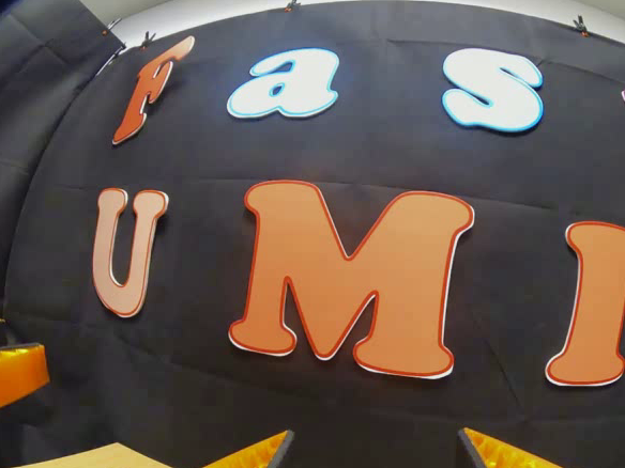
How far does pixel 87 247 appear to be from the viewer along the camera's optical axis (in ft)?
2.044

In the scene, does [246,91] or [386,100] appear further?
[246,91]

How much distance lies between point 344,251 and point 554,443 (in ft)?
1.571

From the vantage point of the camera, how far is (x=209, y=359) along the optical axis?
19.63 inches

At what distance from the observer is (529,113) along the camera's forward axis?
42.3 cm

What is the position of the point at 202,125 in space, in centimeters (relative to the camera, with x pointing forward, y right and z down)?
(58.2, -20.8, -23.3)

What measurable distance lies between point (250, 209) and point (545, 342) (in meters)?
0.479

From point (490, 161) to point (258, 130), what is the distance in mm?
365

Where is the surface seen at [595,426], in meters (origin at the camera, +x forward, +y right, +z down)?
(0.302, 0.432, 0.325)

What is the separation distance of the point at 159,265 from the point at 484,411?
1.907 feet

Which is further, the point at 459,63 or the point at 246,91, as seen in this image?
the point at 246,91

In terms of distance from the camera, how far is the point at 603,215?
362 millimetres

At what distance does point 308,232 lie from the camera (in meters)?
0.479

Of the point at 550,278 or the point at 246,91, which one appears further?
the point at 246,91

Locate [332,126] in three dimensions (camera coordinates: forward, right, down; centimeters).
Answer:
(50.7, 2.5, -19.1)

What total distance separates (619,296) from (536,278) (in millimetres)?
146

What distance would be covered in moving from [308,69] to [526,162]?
40.3 centimetres

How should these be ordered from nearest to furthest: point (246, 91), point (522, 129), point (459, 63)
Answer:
point (522, 129) → point (459, 63) → point (246, 91)

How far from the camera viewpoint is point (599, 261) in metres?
0.351

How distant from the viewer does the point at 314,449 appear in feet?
1.424

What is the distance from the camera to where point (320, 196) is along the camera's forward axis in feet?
1.593

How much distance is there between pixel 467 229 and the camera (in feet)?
1.378

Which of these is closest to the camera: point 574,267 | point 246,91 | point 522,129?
point 574,267
